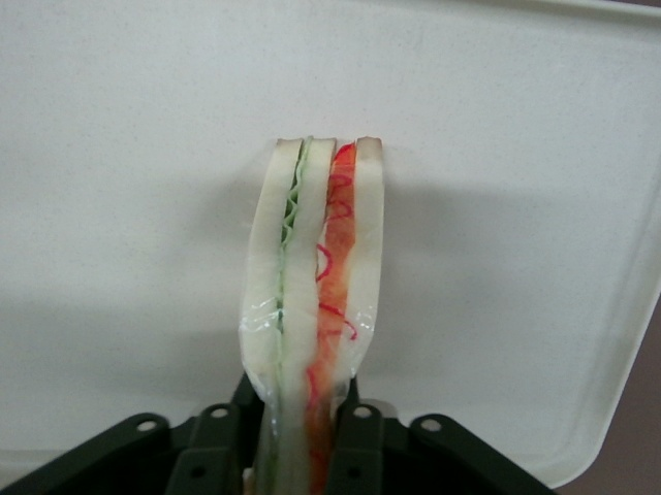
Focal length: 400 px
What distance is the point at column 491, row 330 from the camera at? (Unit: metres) Approximately 0.222 metres.
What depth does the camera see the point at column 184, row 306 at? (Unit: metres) Approximately 0.205 metres.
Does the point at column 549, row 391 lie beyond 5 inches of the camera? Yes.
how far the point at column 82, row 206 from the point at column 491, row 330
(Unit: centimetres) Approximately 21.8 centimetres.
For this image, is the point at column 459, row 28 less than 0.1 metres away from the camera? No.
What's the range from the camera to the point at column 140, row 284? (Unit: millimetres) Approximately 199 millimetres.
